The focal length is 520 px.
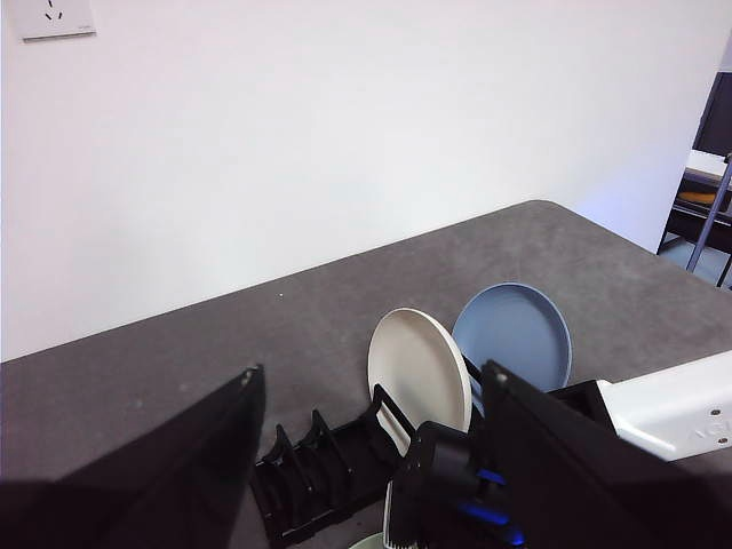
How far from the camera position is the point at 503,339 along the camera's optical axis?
745mm

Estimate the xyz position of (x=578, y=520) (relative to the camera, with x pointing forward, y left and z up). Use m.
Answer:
(0.087, -0.034, -0.041)

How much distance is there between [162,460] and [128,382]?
805 millimetres

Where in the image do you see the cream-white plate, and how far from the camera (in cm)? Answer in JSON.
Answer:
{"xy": [418, 371], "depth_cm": 68.5}

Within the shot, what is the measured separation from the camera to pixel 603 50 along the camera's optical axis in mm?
1139

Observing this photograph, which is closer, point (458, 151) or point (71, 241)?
point (71, 241)

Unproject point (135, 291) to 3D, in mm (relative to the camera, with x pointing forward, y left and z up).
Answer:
(897, 411, -27)

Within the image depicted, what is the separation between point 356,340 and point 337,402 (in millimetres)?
136

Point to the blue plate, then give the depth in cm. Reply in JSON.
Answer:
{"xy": [515, 336], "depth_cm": 73.3}

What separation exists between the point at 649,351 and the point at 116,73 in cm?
90.6

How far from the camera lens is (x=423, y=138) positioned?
103.0 centimetres

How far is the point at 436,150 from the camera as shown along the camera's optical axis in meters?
1.062

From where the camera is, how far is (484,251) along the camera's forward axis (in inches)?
43.25

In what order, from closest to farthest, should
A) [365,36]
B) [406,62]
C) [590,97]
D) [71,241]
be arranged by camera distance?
[71,241]
[365,36]
[406,62]
[590,97]

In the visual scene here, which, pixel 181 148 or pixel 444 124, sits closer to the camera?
pixel 181 148

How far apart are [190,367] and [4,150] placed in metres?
0.397

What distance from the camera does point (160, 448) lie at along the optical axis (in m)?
0.088

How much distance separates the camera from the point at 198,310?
94.6 centimetres

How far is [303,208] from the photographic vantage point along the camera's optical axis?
3.210ft
